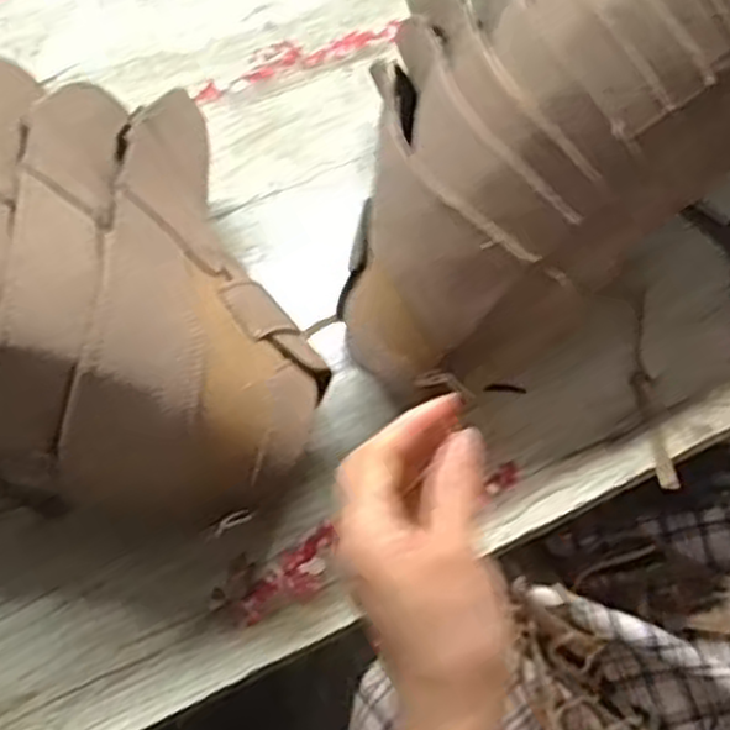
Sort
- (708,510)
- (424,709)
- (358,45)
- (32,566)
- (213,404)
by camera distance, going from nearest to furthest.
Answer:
(424,709)
(213,404)
(32,566)
(708,510)
(358,45)

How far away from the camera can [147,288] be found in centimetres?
43.1

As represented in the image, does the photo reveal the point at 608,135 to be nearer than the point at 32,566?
Yes

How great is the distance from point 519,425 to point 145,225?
0.733 feet

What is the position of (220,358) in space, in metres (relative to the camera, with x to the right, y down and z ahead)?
(-0.064, -0.004, 0.433)

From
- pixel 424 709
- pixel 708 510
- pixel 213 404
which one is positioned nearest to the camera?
pixel 424 709

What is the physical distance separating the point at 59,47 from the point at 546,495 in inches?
18.76

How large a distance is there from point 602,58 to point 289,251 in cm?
23.8

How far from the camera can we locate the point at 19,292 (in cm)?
41.2

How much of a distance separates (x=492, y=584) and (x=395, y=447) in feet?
0.227

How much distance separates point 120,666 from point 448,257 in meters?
0.253

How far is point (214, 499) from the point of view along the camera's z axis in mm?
450

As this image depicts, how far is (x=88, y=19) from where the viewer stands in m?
0.701

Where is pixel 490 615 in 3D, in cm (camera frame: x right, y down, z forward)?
(5.0, 9.6, 36.1)

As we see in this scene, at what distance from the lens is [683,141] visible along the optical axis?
45.6cm

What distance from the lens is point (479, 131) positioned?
1.454 ft

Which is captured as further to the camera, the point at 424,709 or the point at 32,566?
the point at 32,566

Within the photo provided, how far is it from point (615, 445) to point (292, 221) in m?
0.250

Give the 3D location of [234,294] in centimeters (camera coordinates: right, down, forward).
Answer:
(-6.3, -3.6, 46.6)

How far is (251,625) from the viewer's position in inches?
18.91

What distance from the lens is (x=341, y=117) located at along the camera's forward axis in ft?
2.069

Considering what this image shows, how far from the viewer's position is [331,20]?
0.682 m
